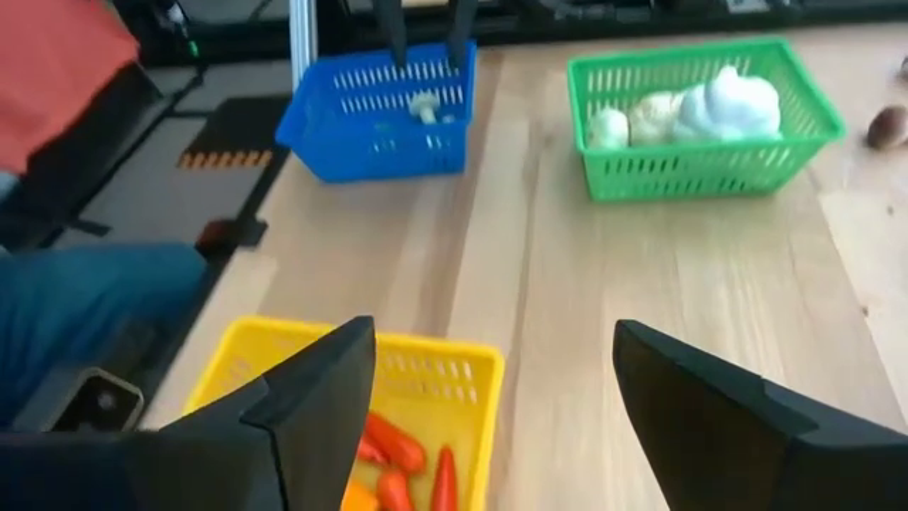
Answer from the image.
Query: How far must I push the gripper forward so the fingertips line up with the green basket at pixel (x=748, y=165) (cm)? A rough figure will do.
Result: 19 cm
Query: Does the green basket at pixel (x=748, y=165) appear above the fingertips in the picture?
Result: yes
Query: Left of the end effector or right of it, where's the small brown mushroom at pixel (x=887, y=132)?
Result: right
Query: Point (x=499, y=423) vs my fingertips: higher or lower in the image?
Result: lower
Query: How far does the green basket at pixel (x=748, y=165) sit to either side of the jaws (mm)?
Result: 174 mm to the right
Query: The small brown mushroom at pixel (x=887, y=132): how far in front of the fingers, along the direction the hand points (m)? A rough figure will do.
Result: 0.23 m
